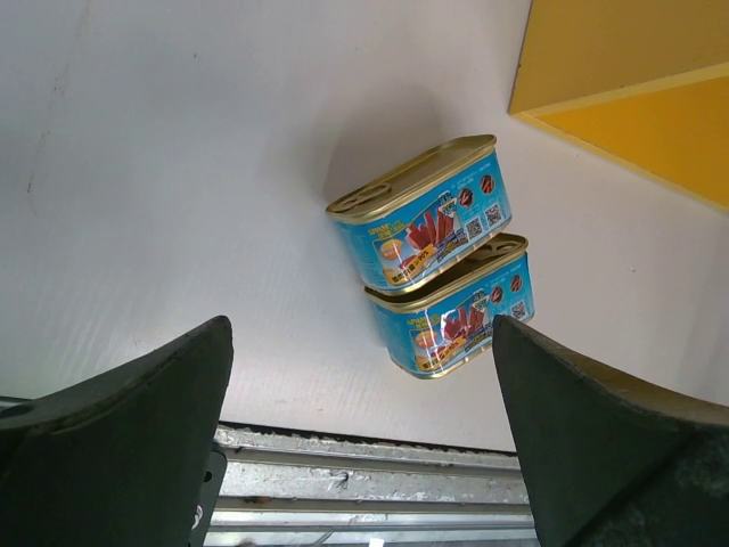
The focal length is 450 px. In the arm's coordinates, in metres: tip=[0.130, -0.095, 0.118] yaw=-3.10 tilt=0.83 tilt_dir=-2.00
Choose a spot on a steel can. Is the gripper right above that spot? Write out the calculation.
Steel can: pixel (411, 222)
Going straight down, the gripper lands at: (273, 280)
Offset right in the image ~ 0.057 m
Offset up in the image ~ 0.032 m
Image right, in the arm's axes = (cos(yaw), sin(yaw)) = (cos(-3.10), sin(-3.10)) = (-0.999, -0.042)
Image up, in the arm's axes = (-sin(yaw), cos(yaw)) = (0.042, -0.999)
Move = offset right * image right + offset up * image up = 0.057 * (-0.999, -0.042) + 0.032 * (0.042, -0.999) = (-0.056, -0.034) m
New position = tip + move = (0.130, -0.095) + (-0.056, -0.034) = (0.074, -0.129) m
Length of the move = sqrt((-0.056)**2 + (-0.034)**2) = 0.066 m
Lined up (within 0.02 m)? 0.066 >= 0.02, so no
